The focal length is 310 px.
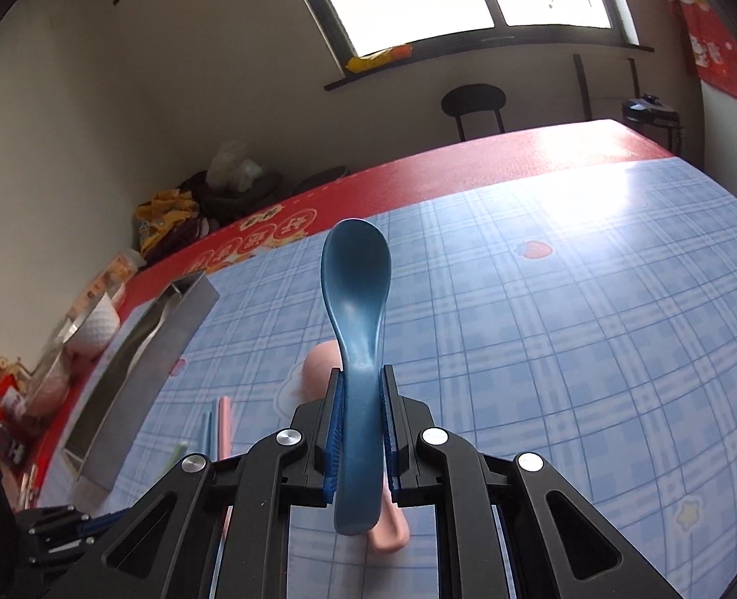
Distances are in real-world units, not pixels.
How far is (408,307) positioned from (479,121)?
1.094 metres

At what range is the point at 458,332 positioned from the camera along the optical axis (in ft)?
0.601

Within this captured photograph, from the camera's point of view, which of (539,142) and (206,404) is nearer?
(206,404)

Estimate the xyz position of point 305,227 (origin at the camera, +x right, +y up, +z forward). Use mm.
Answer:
(-87, 100, 410)

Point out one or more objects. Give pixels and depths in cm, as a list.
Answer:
- blue spoon [356,293]: 14.4 cm

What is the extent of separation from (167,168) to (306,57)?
0.764 m

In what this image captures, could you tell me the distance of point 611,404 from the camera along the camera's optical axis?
10.9 centimetres

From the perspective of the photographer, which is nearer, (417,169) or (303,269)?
(303,269)

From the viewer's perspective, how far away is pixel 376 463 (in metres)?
0.095

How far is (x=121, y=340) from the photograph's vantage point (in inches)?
16.04

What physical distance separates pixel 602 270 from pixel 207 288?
0.392 m

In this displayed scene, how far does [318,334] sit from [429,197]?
21.0cm

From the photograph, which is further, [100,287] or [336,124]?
[336,124]

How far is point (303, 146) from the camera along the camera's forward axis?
113.0cm

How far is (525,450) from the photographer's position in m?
0.116

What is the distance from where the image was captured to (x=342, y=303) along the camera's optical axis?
0.460ft

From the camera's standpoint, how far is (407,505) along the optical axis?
65mm

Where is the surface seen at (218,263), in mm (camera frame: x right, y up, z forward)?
(-239, 58, 449)
